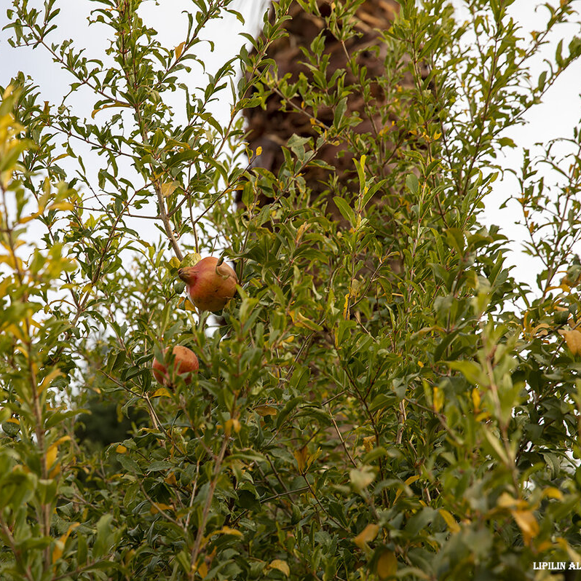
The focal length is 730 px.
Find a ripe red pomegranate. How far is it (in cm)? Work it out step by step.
Location: (209, 284)
Edges: (182, 267), (232, 297)
Span in pixels = √((232 − 182)² + (297 − 267)²) = 58 px
Physical span ≈ 9.0 cm
Distance from the camera = focal length × physical span ÷ span in pixels = 730 × 9.0 ÷ 58 = 113.3 cm
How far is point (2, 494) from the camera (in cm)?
73.1
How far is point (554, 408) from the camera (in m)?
1.014
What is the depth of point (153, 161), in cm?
115.8
